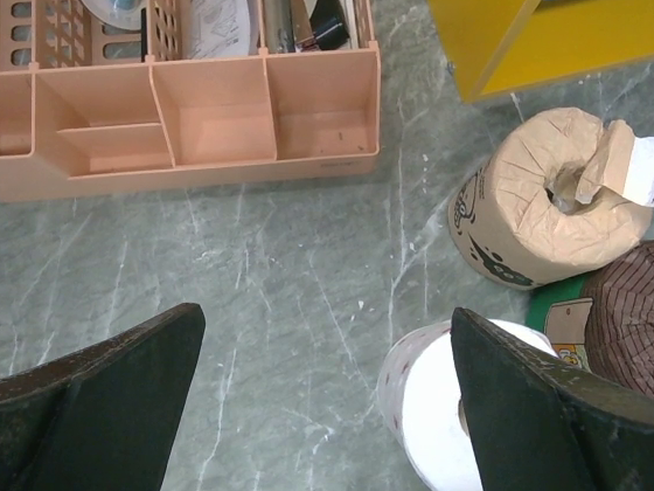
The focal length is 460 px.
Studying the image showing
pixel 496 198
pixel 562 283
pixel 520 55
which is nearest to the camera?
pixel 496 198

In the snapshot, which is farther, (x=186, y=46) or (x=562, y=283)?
(x=186, y=46)

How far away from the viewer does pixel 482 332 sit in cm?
12.1

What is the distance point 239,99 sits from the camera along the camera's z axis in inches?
14.99

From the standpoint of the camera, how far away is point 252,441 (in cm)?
36.4

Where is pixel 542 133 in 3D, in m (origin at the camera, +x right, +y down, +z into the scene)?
(0.142, -0.073, 0.297)

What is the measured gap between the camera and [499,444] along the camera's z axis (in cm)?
10.8

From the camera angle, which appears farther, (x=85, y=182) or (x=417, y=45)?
(x=417, y=45)

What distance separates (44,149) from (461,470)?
1.153ft

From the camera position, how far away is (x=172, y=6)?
41.1cm

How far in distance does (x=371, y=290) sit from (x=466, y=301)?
0.270 ft

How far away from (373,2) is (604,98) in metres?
0.240

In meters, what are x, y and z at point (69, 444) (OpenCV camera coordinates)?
(-0.048, 0.038, 0.086)

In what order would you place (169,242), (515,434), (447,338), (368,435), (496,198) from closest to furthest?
(515,434) → (447,338) → (496,198) → (368,435) → (169,242)

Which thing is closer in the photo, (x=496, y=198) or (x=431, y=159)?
(x=496, y=198)

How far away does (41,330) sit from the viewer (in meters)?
0.379

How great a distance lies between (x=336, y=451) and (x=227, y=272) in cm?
17.3

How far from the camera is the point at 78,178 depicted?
0.366m

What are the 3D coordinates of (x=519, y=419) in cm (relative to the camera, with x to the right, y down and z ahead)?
(4.2, 3.8, 9.7)

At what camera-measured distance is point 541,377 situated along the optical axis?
0.292ft

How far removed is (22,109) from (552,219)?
407 mm

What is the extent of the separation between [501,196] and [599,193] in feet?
0.222

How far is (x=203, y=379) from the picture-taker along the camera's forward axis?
0.373 metres
